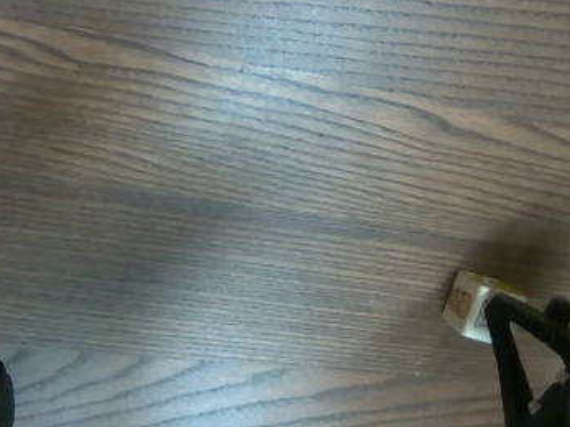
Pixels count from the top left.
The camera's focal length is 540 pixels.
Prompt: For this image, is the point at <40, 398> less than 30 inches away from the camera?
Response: yes

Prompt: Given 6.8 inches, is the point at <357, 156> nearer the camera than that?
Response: no

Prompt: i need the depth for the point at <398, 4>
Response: 10.8 inches

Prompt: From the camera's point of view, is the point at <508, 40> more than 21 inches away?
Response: no

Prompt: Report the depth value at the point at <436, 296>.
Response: 12.6 inches

